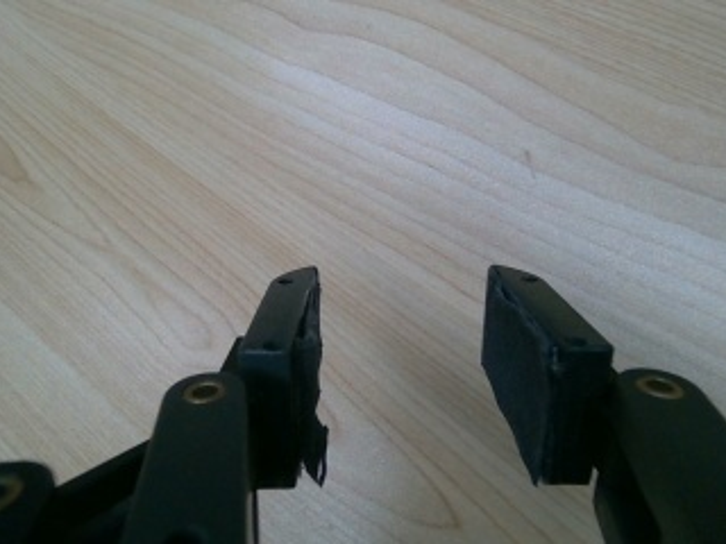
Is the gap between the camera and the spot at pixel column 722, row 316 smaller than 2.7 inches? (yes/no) no
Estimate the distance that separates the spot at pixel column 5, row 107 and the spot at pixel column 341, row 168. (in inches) 6 inches
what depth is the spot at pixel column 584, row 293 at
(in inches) 5 inches
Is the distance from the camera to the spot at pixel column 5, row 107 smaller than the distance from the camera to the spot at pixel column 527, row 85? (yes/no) no
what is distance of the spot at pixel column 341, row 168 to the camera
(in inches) 6 inches
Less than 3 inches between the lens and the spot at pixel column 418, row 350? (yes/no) no
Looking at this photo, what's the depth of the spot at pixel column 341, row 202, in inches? 6 inches
